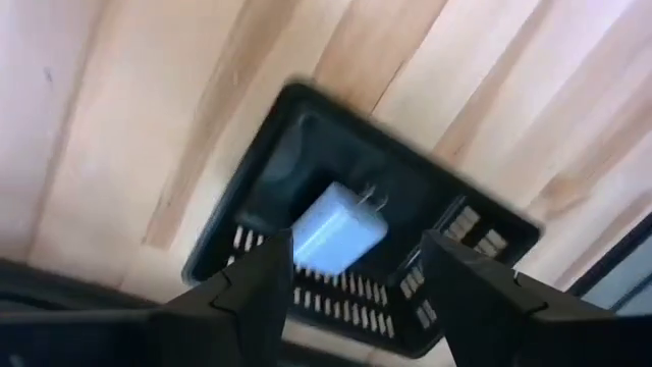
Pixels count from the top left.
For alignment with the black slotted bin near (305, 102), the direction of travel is left.
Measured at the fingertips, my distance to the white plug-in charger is 7 cm.
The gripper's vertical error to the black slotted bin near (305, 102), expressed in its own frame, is 4 cm up.
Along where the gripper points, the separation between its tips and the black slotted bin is 6 cm.
